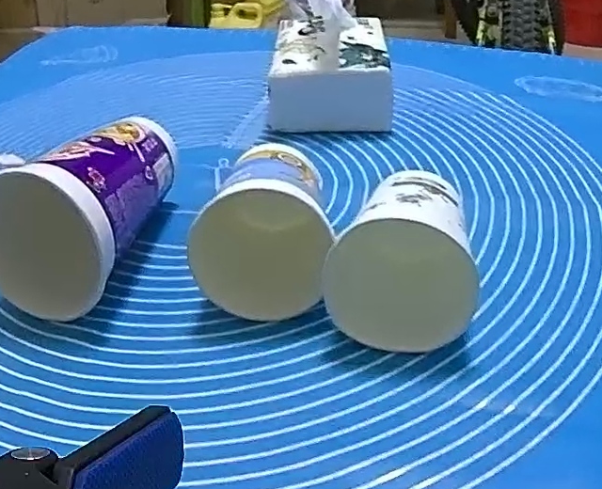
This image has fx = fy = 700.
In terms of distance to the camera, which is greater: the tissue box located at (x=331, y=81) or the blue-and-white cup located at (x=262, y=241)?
Farther: the tissue box

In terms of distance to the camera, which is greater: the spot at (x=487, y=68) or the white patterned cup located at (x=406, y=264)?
Farther: the spot at (x=487, y=68)

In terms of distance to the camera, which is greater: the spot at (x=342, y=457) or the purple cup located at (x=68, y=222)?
Farther: the purple cup located at (x=68, y=222)

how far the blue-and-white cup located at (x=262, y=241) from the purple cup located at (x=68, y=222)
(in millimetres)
approx 92 millimetres

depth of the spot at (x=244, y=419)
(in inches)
Depth: 11.3 inches.

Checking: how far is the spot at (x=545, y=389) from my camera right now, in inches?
About 11.4 inches.

